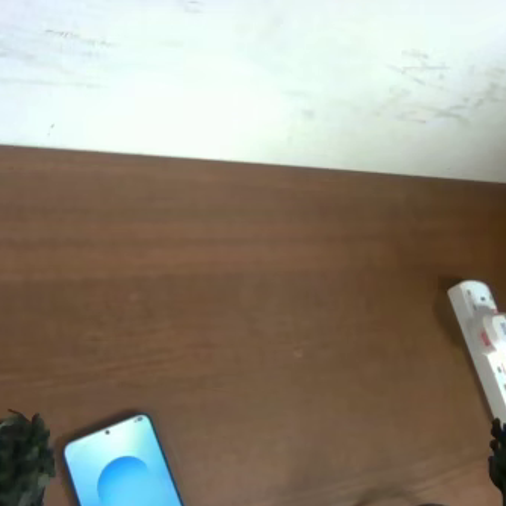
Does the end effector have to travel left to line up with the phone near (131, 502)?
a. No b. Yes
b. Yes
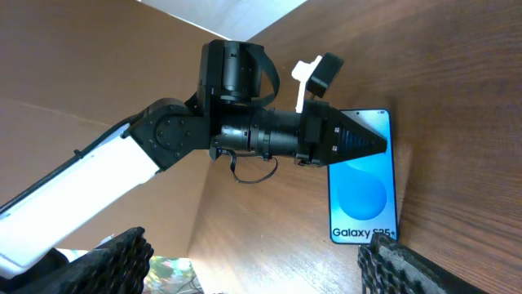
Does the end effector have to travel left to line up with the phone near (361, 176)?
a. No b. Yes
a. No
